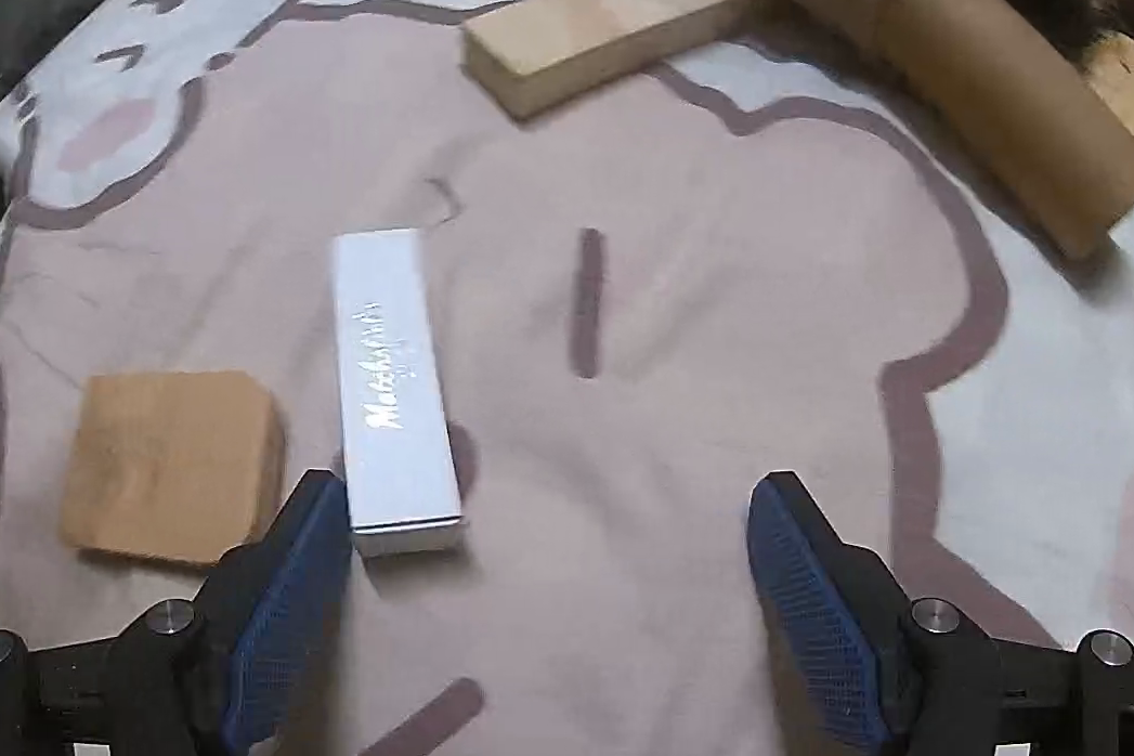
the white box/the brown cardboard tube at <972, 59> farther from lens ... brown cardboard tube
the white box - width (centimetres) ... 2
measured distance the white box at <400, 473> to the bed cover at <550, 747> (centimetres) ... 6
